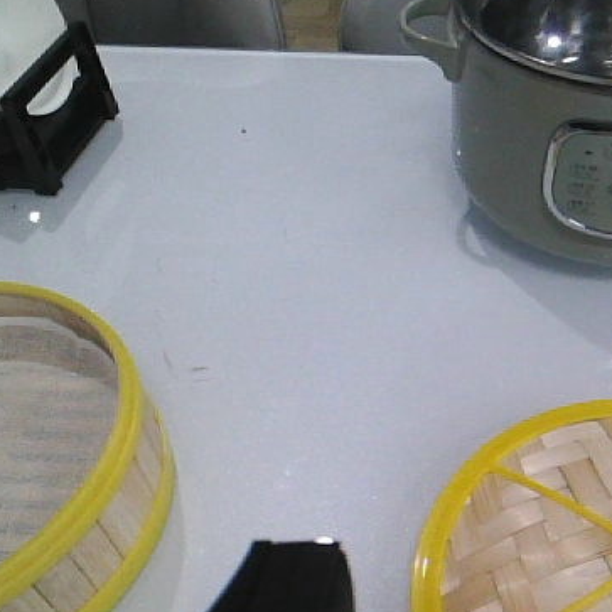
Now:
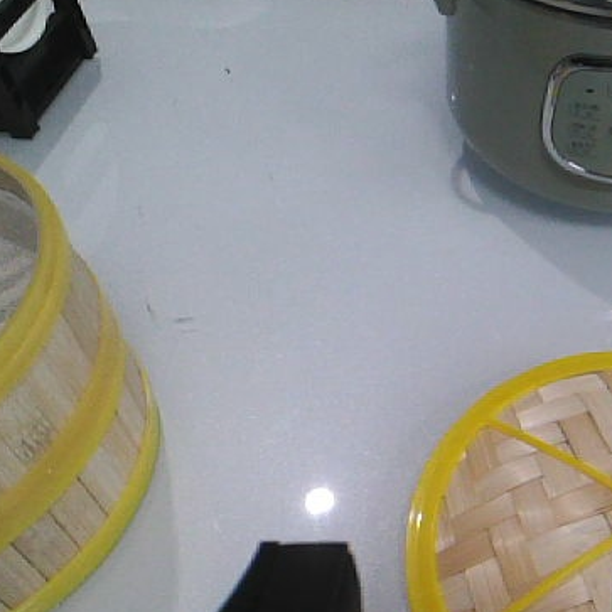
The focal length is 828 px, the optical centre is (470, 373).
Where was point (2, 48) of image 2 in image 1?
[30, 110]
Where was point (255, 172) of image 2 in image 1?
[269, 227]
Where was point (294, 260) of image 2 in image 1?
[305, 311]
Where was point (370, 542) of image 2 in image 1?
[375, 586]
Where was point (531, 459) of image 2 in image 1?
[534, 504]
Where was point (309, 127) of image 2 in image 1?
[321, 184]
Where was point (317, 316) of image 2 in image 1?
[327, 365]
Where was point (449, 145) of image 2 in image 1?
[455, 202]
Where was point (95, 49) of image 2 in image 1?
[117, 110]
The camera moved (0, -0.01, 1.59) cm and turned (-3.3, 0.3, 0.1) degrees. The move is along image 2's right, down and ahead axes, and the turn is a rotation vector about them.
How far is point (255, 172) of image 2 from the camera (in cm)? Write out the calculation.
Same point in image 1: (269, 227)
Lens distortion: small
With the camera's turn undone = (269, 227) rotated by (3.3, -0.3, -0.1) degrees = (262, 177)
Disparity in x = 262 - 255 = 7 px, too small to triangulate
Depth by eye ~ 56.8 cm
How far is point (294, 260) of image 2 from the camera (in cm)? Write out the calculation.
Same point in image 1: (305, 311)
Lens distortion: small
With the camera's turn undone = (305, 311) rotated by (3.3, -0.3, -0.1) degrees = (299, 263)
Disparity in x = 299 - 294 = 5 px, too small to triangulate
Depth by eye ~ 51.4 cm
